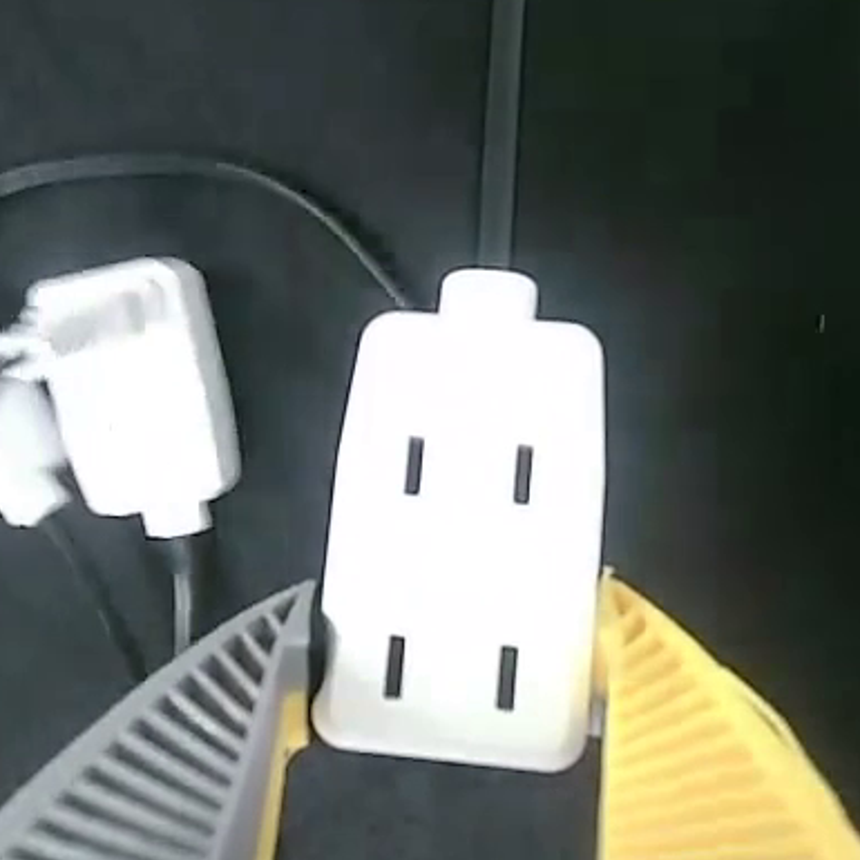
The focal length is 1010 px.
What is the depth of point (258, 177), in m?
0.208
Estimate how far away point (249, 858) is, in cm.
9.2
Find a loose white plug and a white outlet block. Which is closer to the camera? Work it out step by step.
Loose white plug: at (135, 389), depth ≈ 19.7 cm
White outlet block: at (465, 501), depth ≈ 12.7 cm
Comparison: 12.7 < 19.7
Answer: white outlet block
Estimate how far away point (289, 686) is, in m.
0.112
